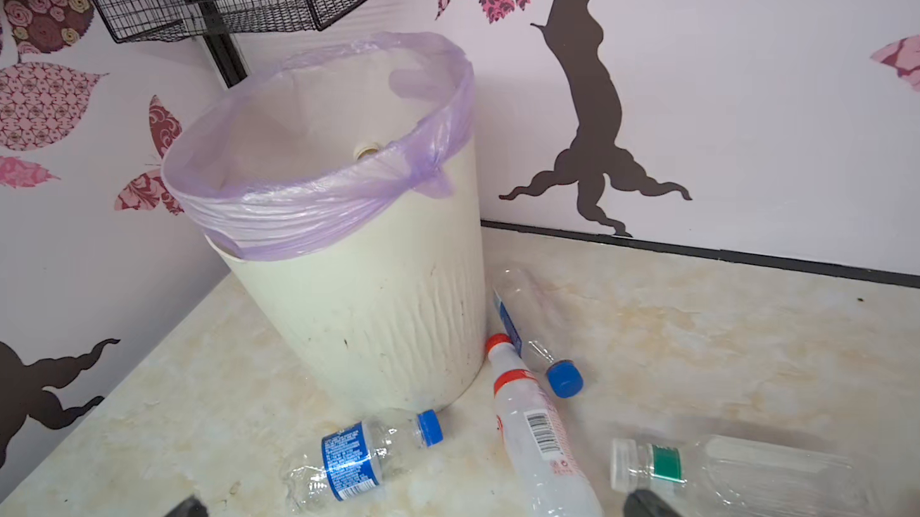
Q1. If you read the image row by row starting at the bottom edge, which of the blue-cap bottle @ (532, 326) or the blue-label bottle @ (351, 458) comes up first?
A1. the blue-label bottle

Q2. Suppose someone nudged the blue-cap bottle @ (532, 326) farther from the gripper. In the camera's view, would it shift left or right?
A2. right

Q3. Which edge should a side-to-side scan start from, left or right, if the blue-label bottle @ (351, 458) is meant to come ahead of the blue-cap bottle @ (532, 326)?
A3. left

